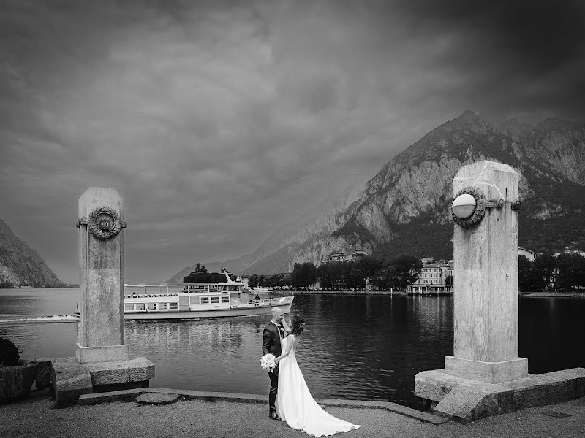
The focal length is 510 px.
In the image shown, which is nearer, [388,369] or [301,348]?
[388,369]

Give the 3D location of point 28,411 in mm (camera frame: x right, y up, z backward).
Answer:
(-5239, -3822, -10163)

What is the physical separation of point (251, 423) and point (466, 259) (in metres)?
5.27

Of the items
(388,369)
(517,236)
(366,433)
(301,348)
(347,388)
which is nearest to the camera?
(366,433)

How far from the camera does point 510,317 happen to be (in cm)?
1011

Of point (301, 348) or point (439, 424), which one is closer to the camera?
point (439, 424)

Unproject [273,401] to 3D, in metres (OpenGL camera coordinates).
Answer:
(-0.37, -3.50, -9.73)

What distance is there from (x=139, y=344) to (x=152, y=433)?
118ft

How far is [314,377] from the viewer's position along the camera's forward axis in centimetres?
2659

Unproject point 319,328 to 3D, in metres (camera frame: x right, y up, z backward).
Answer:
(2.85, -11.72, -53.89)

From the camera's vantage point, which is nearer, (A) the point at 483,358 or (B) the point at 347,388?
(A) the point at 483,358

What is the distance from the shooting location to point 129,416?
9.60 metres

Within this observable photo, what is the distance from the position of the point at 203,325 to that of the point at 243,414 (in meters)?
52.5

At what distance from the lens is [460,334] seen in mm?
10279

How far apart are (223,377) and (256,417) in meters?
18.2

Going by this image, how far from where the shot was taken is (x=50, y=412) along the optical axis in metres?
10.0

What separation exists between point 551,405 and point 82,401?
9272 millimetres

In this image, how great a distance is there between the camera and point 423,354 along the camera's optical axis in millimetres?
34933

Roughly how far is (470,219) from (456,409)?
3.65 metres

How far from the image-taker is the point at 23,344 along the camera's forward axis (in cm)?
4262

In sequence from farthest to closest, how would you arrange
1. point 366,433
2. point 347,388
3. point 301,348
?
point 301,348, point 347,388, point 366,433

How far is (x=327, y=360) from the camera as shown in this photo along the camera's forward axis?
3239cm

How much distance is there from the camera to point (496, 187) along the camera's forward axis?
10.0 m
